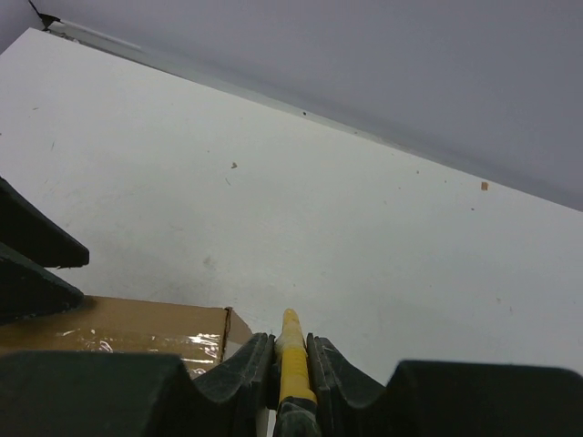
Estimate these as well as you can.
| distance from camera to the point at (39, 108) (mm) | 495 |
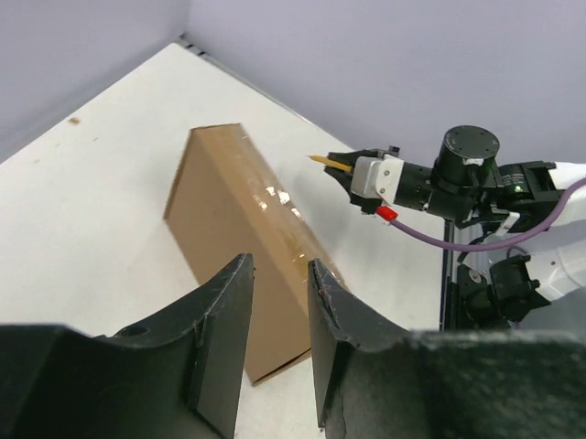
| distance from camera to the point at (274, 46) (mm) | 765 |
